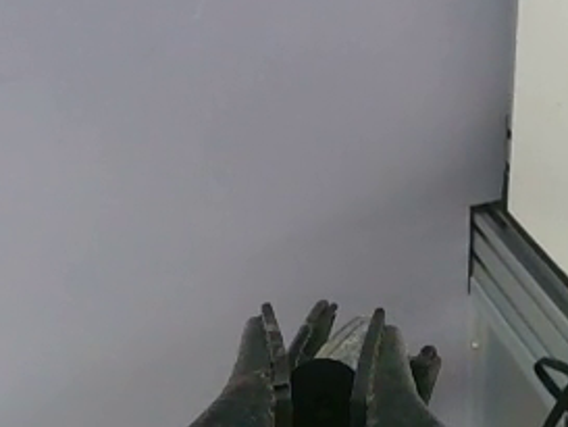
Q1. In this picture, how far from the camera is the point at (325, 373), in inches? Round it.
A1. 5

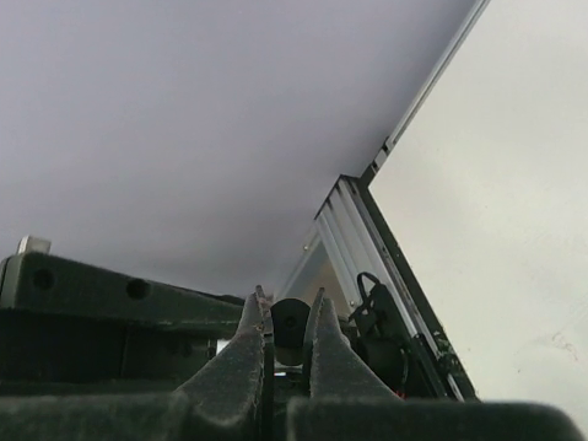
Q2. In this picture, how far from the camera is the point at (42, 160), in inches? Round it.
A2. 23

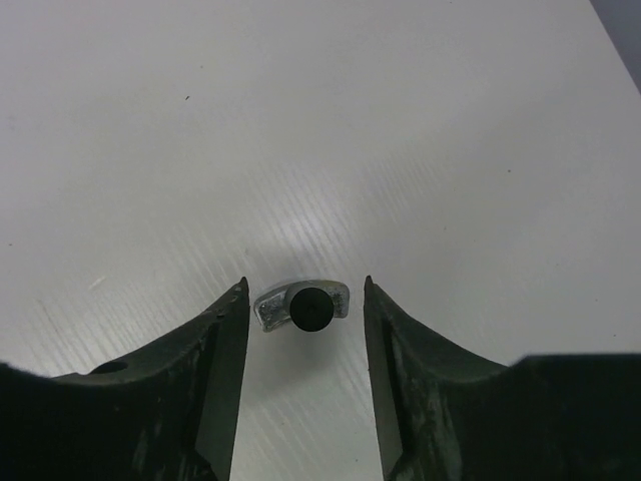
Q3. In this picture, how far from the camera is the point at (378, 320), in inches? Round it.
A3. 4

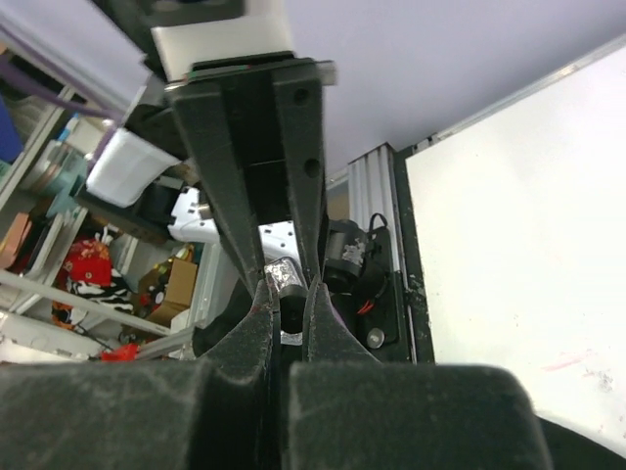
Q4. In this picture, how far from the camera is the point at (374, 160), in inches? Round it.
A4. 30

